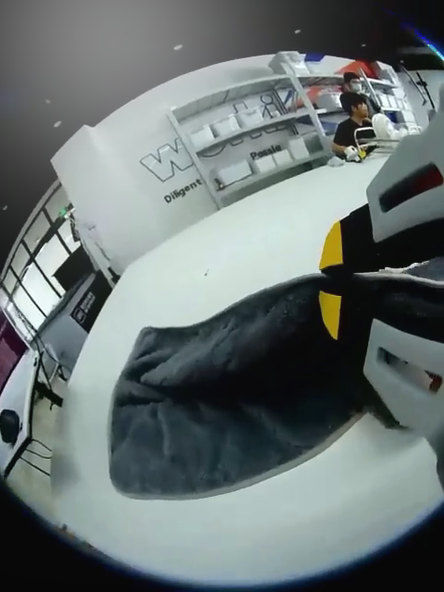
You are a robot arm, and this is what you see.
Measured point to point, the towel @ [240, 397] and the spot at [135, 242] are 2.7 m apart.
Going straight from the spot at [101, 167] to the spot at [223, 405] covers 2.9 m.
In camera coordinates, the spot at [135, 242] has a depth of 2.4 m.
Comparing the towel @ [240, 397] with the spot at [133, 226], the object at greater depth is the spot at [133, 226].
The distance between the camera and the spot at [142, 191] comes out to 2.2 m.
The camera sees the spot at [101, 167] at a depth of 1.8 m.
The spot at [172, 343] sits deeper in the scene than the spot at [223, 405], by 0.1 m.
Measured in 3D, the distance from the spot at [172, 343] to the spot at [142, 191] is 2.6 m.
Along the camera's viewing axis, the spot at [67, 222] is 2.5 m out.
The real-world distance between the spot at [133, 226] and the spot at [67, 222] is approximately 1.7 m.
